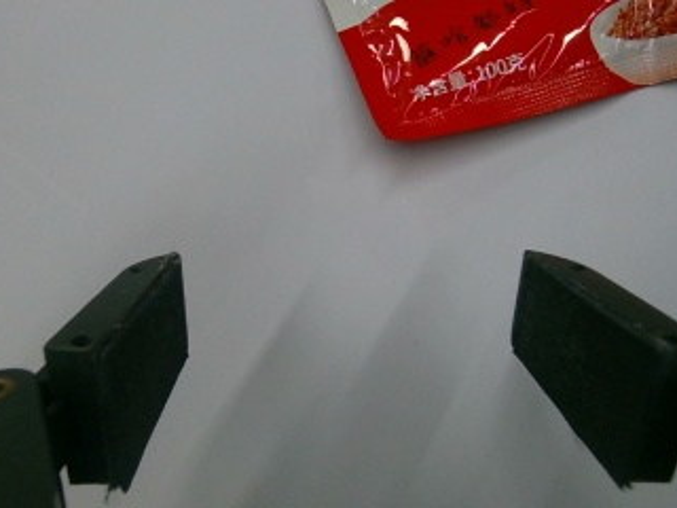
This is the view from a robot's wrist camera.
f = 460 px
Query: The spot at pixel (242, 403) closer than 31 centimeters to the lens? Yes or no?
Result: yes
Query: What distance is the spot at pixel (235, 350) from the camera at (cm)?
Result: 13.3
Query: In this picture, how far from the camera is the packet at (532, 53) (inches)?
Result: 6.0
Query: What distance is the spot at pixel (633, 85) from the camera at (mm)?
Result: 157
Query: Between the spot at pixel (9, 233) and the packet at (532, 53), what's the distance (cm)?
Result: 19.2
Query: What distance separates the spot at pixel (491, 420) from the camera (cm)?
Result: 11.9
